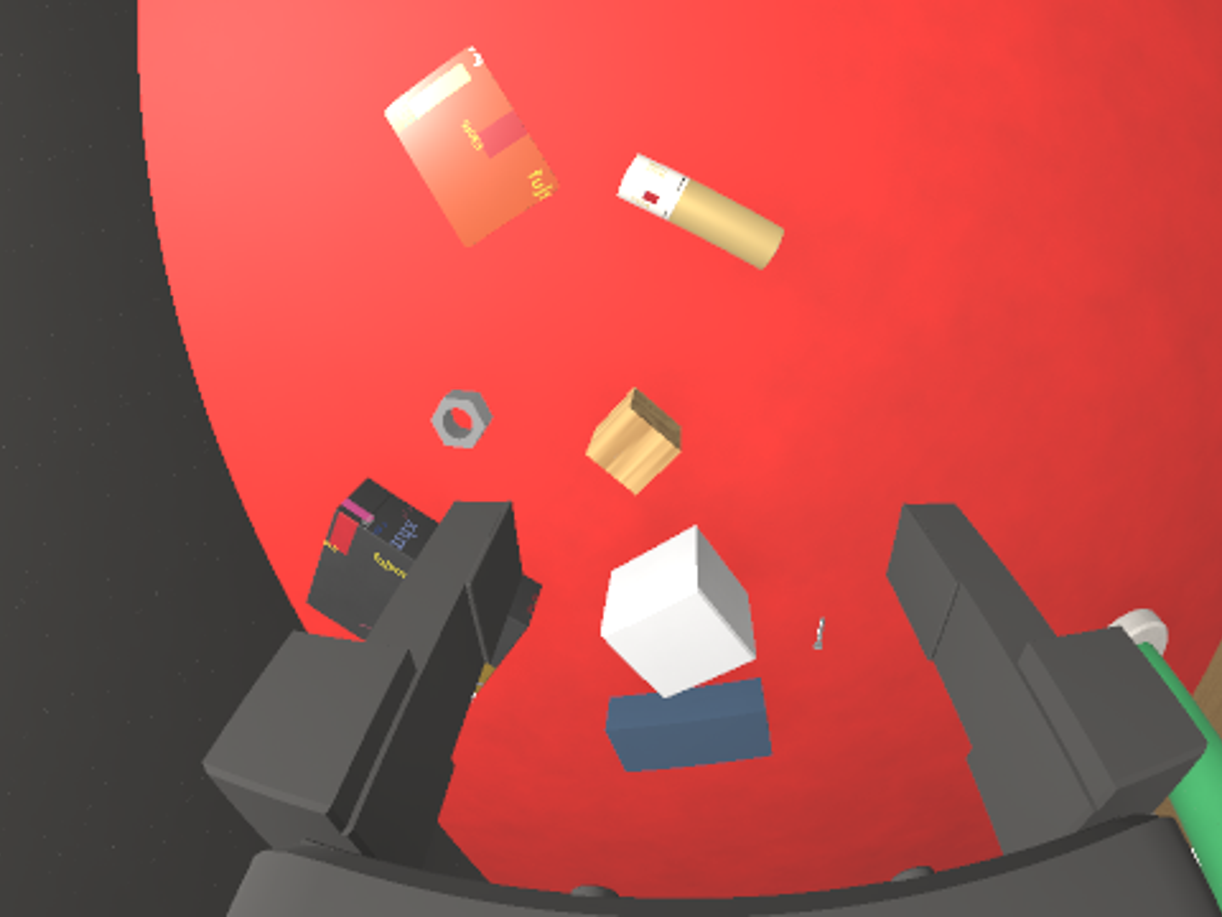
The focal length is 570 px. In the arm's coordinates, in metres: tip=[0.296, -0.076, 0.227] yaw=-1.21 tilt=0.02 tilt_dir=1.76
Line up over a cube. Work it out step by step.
Cube: at (635, 441)
Where the gripper would land: (696, 378)
Offset right in the image ~ -0.028 m
Offset up in the image ~ -0.020 m
Image right, in the arm's axes = (cos(yaw), sin(yaw)) = (cos(-1.21), sin(-1.21)) = (0.353, -0.936)
Image up, in the arm's axes = (-sin(yaw), cos(yaw)) = (0.936, 0.353)
Move = offset right * image right + offset up * image up = -0.028 * (0.353, -0.936) + (-0.020) * (0.936, 0.353) = (-0.029, 0.019) m
Goal = tip + move = (0.296, -0.076) + (-0.029, 0.019) = (0.267, -0.057) m
Distance to move = sqrt((-0.029)**2 + 0.019**2) = 0.035 m
Lined up before the move (within 0.02 m)? 0.035 >= 0.02, so no
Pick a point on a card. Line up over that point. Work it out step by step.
Card: at (472, 146)
Where the gripper would land: (696, 378)
Offset right in the image ~ -0.103 m
Offset up in the image ~ 0.115 m
Image right, in the arm's axes = (cos(yaw), sin(yaw)) = (cos(-1.21), sin(-1.21)) = (0.353, -0.936)
Image up, in the arm's axes = (-sin(yaw), cos(yaw)) = (0.936, 0.353)
Move = offset right * image right + offset up * image up = -0.103 * (0.353, -0.936) + 0.115 * (0.936, 0.353) = (0.071, 0.137) m
Goal = tip + move = (0.296, -0.076) + (0.071, 0.137) = (0.367, 0.061) m
Distance to move = sqrt(0.071**2 + 0.137**2) = 0.154 m
Lined up before the move (within 0.02 m)? 0.154 >= 0.02, so no
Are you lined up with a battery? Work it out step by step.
Battery: at (701, 210)
Where the gripper would land: (696, 378)
Offset right in the image ~ 0.001 m
Offset up in the image ~ 0.079 m
Image right, in the arm's axes = (cos(yaw), sin(yaw)) = (cos(-1.21), sin(-1.21)) = (0.353, -0.936)
Image up, in the arm's axes = (-sin(yaw), cos(yaw)) = (0.936, 0.353)
Move = offset right * image right + offset up * image up = 0.001 * (0.353, -0.936) + 0.079 * (0.936, 0.353) = (0.074, 0.027) m
Goal = tip + move = (0.296, -0.076) + (0.074, 0.027) = (0.370, -0.049) m
Distance to move = sqrt(0.074**2 + 0.027**2) = 0.079 m
Lined up (within 0.02 m)? 0.079 >= 0.02, so no
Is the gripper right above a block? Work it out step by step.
Block: at (691, 727)
Where the gripper would land: (696, 378)
Offset right in the image ~ 0.003 m
Offset up in the image ~ -0.216 m
Image right, in the arm's axes = (cos(yaw), sin(yaw)) = (cos(-1.21), sin(-1.21)) = (0.353, -0.936)
Image up, in the arm's axes = (-sin(yaw), cos(yaw)) = (0.936, 0.353)
Move = offset right * image right + offset up * image up = 0.003 * (0.353, -0.936) + (-0.216) * (0.936, 0.353) = (-0.201, -0.079) m
Goal = tip + move = (0.296, -0.076) + (-0.201, -0.079) = (0.095, -0.155) m
Distance to move = sqrt((-0.201)**2 + (-0.079)**2) = 0.216 m
Lined up (within 0.02 m)? 0.216 >= 0.02, so no
